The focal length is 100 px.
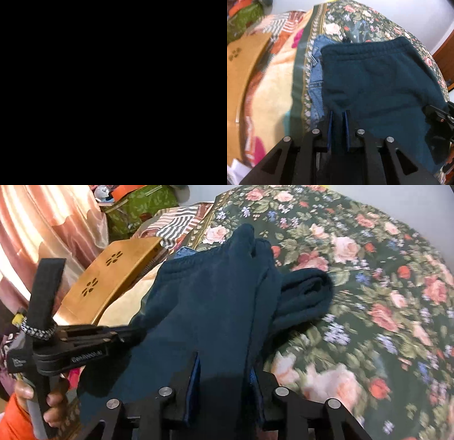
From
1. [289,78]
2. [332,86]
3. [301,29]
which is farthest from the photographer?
[301,29]

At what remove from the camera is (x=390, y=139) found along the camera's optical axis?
0.067 metres

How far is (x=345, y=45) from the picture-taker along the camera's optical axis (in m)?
0.152

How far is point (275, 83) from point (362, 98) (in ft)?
0.577

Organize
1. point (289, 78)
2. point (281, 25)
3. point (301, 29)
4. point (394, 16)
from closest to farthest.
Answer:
point (289, 78)
point (301, 29)
point (281, 25)
point (394, 16)

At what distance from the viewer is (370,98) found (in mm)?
138

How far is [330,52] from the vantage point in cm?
15.4

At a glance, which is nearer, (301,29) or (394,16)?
(301,29)

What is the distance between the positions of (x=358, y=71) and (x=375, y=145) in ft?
0.372

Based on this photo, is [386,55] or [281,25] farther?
[281,25]

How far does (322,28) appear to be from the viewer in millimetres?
233

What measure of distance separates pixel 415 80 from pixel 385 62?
0.225 feet

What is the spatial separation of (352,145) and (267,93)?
181mm

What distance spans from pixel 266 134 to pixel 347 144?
13.5cm

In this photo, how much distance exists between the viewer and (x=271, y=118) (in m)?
0.128

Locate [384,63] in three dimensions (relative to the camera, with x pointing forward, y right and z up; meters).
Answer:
(0.152, 0.080, 0.051)

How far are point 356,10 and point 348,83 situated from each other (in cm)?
32.7

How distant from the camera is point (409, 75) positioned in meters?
0.138

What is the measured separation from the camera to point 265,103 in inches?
5.41

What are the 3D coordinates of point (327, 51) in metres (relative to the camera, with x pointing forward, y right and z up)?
(0.156, -0.023, 0.072)

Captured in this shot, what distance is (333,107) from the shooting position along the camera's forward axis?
0.130 meters

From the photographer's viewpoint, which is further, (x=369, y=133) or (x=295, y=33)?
(x=295, y=33)

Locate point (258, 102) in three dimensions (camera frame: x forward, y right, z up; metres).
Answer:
(0.133, -0.160, -0.022)
